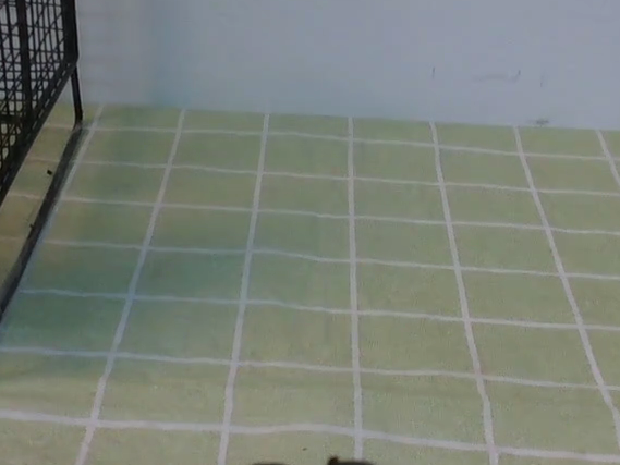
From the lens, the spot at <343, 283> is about 45.0 cm away.
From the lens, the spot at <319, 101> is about 60.3 cm away.
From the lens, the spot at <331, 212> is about 50.5 cm away.
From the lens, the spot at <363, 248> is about 47.7 cm away.
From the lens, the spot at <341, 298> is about 43.9 cm away.
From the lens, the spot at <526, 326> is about 43.3 cm away.
